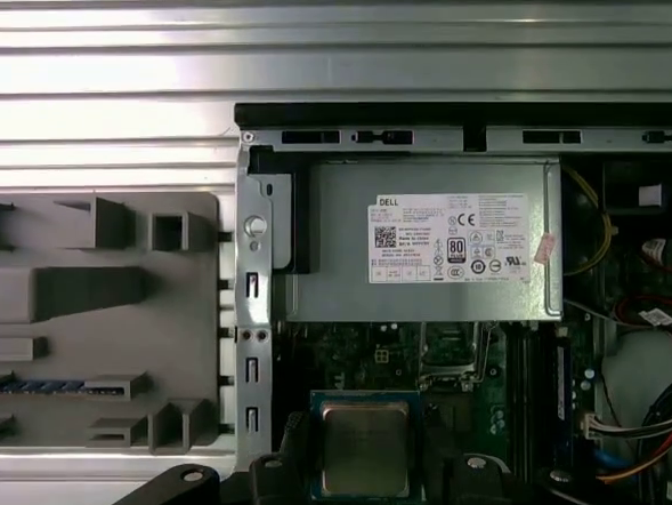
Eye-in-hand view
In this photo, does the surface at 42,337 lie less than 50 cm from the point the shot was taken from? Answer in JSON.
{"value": true}

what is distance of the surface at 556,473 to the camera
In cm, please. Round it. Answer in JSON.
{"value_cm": 10}

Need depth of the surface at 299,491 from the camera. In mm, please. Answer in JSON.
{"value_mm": 94}

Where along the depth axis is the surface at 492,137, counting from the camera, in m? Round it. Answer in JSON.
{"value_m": 0.21}

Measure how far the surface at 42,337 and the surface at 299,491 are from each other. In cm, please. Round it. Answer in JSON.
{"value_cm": 36}

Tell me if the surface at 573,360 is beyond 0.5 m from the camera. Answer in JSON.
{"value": false}

